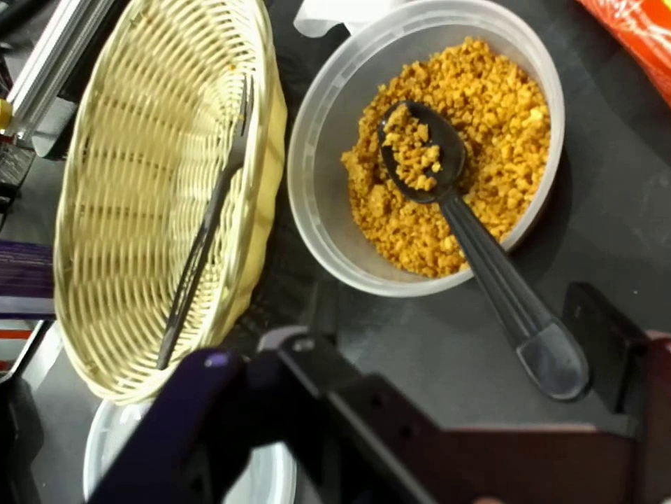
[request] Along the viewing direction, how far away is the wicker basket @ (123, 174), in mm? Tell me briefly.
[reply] The wicker basket @ (123, 174) is at a depth of 330 mm.
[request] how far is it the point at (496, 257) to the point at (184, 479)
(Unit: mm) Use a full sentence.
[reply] In the real scene, the point at (496, 257) and the point at (184, 479) are separated by 116 mm, point to point.
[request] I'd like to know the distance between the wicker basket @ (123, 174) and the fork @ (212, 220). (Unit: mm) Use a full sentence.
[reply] As the crow flies, the wicker basket @ (123, 174) to the fork @ (212, 220) is 88 mm.
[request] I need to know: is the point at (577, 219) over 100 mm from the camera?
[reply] Yes
